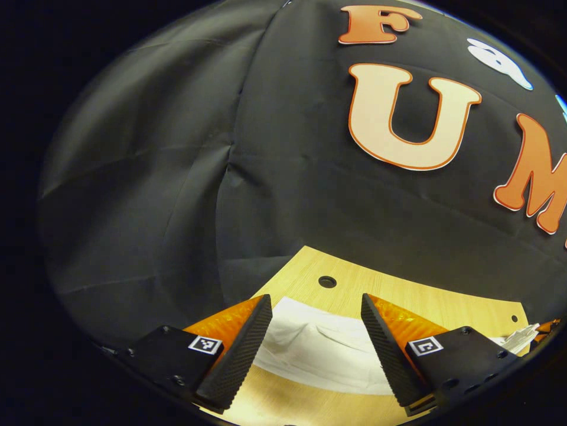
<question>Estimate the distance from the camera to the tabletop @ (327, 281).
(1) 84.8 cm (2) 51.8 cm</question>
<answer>2</answer>
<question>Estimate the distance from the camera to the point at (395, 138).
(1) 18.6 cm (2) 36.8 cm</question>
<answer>2</answer>
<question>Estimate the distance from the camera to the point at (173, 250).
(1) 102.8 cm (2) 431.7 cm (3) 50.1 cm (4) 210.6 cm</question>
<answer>3</answer>
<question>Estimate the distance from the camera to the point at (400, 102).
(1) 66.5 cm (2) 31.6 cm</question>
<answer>2</answer>
